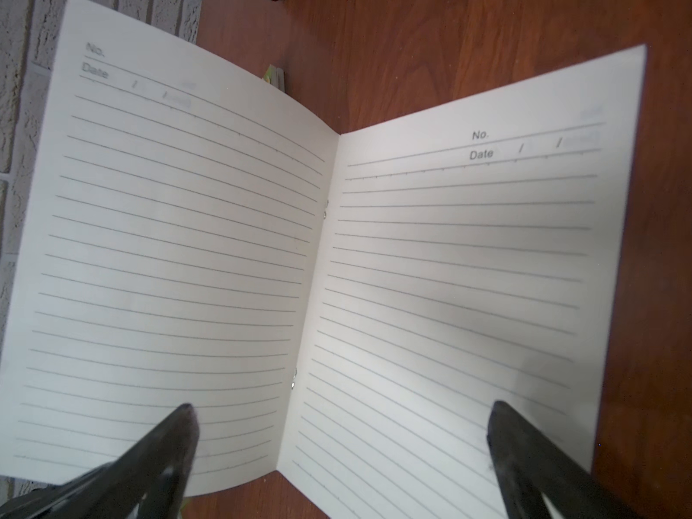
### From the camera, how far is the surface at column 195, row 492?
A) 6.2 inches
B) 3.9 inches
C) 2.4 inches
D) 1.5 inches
A) 6.2 inches

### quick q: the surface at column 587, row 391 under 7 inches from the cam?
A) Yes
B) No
A) Yes

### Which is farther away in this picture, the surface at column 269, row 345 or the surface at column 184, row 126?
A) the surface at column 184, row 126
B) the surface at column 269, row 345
B) the surface at column 269, row 345

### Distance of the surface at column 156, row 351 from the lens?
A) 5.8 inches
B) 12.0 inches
A) 5.8 inches

